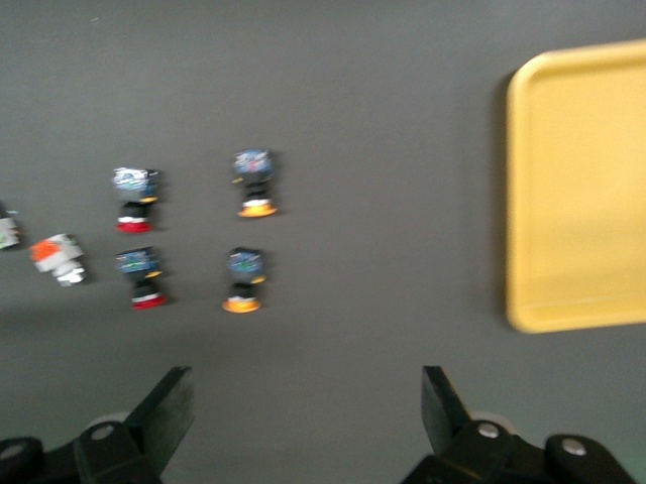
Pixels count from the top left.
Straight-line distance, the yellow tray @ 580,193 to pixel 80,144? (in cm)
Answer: Approx. 61.9 centimetres
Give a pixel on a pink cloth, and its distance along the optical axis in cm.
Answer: Not in the image
